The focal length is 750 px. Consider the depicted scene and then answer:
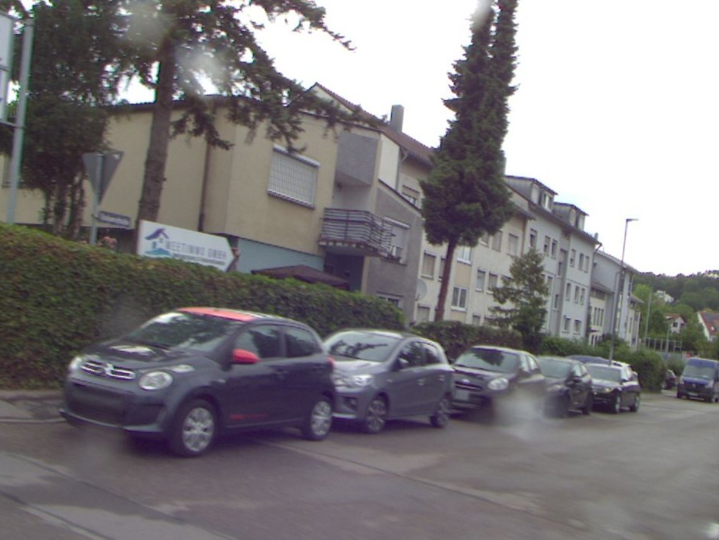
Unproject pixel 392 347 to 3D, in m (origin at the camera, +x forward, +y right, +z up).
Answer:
(13.61, 0.61, -1.37)

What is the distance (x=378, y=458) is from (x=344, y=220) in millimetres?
14709

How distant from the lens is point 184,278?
11158 mm

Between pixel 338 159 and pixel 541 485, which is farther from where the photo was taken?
pixel 338 159

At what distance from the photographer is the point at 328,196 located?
23.2 meters

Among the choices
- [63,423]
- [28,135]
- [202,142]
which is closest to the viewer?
[63,423]

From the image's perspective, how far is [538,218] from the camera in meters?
52.6

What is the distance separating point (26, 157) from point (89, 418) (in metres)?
5.93

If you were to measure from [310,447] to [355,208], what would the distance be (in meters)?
17.5

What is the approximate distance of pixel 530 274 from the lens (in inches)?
1232

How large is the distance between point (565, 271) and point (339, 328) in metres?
46.9

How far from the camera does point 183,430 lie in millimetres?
7090

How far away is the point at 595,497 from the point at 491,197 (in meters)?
13.1

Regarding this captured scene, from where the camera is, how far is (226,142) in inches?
692

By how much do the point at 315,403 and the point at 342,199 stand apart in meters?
17.2

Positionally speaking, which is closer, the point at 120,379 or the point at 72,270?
the point at 120,379

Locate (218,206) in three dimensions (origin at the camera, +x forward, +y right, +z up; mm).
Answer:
(19686, -3686, 1561)

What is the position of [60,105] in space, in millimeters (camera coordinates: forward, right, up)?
(11141, -4377, 2312)

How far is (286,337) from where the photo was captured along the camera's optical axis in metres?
8.83

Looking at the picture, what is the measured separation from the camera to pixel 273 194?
21.0 metres

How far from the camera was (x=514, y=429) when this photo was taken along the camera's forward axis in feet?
45.3

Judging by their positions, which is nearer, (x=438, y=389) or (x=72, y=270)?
(x=72, y=270)

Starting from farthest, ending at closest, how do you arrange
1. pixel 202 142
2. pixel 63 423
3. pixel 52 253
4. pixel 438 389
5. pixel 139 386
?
1. pixel 202 142
2. pixel 438 389
3. pixel 52 253
4. pixel 63 423
5. pixel 139 386
